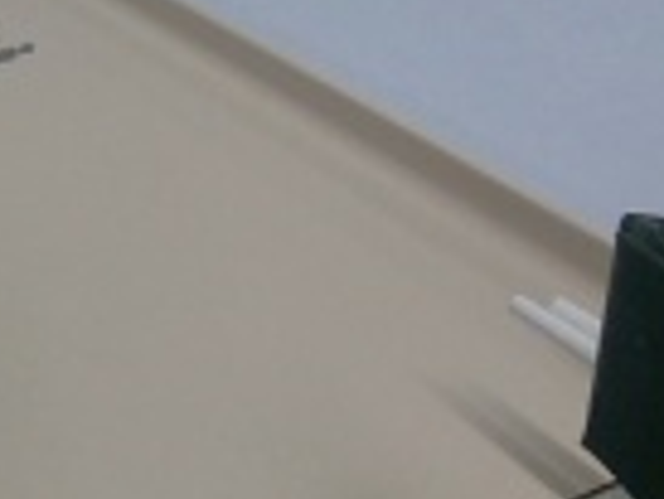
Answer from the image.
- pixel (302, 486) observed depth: 217 millimetres
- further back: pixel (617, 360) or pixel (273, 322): pixel (273, 322)
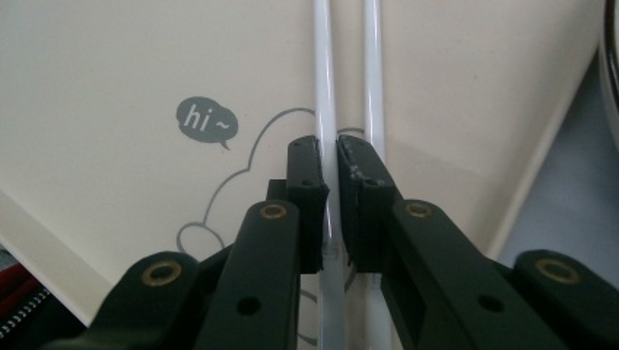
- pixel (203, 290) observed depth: 63 millimetres
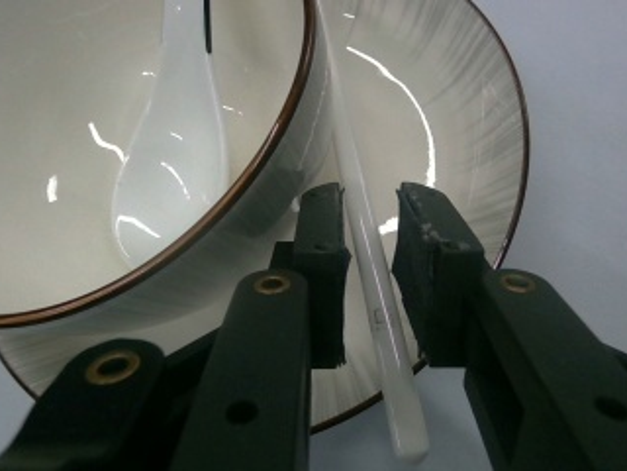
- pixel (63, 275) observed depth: 132 millimetres
